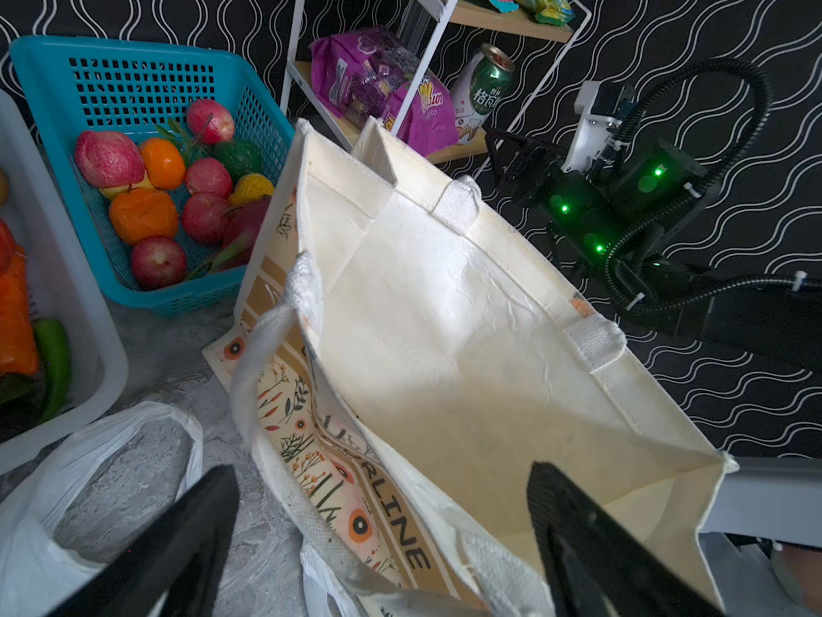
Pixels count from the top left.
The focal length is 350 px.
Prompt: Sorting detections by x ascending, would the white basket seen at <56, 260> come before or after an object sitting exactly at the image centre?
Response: Before.

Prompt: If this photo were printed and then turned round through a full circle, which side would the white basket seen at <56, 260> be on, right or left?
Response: Left.

